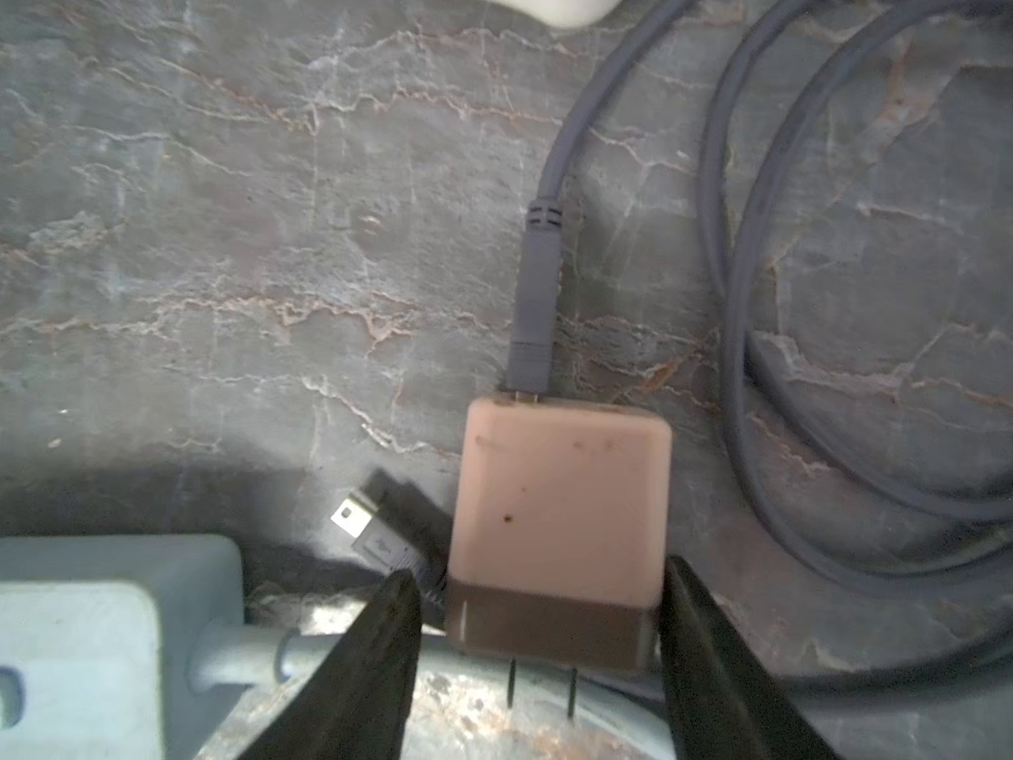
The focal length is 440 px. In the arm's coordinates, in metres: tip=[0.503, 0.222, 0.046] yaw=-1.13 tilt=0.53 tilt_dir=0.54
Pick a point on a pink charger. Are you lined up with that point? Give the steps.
Pink charger: pixel (561, 519)
Spot straight below the gripper: (533, 605)
Error right in the picture ≈ 0.006 m
Error up in the picture ≈ 0.019 m
Picture right, in the arm's axes = (cos(yaw), sin(yaw)) = (cos(-1.13), sin(-1.13)) = (0.427, -0.904)
Picture up, in the arm's axes = (-sin(yaw), cos(yaw)) = (0.904, 0.427)
Move = error right * picture right + error up * picture up = 0.006 * (0.427, -0.904) + 0.019 * (0.904, 0.427) = (0.020, 0.003) m
Goal = tip + move = (0.503, 0.222) + (0.020, 0.003) = (0.523, 0.225) m
Length of the move = sqrt(0.020^2 + 0.003^2) = 0.02022 m
Lined up (within 0.02 m)? 0.02022 >= 0.02, so no
